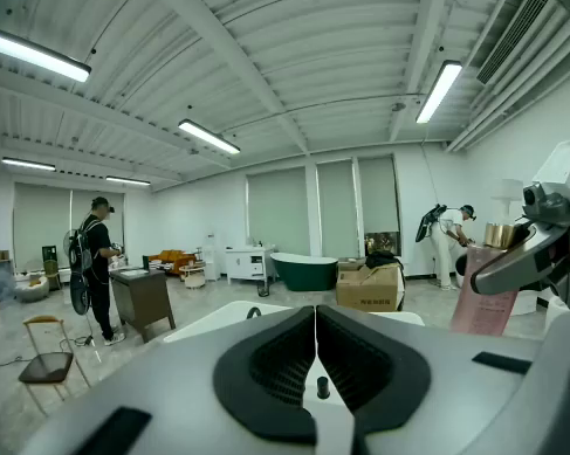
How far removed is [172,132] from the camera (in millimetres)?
2555

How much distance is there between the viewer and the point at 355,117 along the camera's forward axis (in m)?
2.40

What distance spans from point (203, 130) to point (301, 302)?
9.417 feet

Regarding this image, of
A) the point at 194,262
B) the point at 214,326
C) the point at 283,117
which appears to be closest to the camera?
the point at 214,326

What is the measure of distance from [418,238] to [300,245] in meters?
2.39

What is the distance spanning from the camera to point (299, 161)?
3.74 metres

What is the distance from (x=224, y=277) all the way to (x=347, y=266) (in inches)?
122.07

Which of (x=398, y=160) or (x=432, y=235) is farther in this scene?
(x=398, y=160)

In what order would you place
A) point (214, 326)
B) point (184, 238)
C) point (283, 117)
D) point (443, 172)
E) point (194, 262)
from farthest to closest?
point (184, 238), point (194, 262), point (443, 172), point (283, 117), point (214, 326)

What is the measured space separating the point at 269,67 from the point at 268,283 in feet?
12.02

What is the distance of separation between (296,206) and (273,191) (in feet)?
2.22

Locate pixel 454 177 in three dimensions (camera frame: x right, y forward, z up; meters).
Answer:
(3.316, 2.474, 1.001)

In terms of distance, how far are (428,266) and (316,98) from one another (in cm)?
357.4

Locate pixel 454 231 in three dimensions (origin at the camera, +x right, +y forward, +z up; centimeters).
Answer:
(266.0, 204.8, -7.3)

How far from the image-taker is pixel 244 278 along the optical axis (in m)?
4.08

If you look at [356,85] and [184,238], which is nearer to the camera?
[356,85]

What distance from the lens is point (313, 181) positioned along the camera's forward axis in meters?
3.65

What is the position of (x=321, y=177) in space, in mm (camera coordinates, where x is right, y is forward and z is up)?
(772, 3669, 1096)

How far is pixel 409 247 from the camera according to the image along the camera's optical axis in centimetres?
294.2

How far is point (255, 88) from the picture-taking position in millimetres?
1562

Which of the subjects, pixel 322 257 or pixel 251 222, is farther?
pixel 251 222

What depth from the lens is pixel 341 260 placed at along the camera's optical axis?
9.914 ft

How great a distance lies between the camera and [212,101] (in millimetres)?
1953
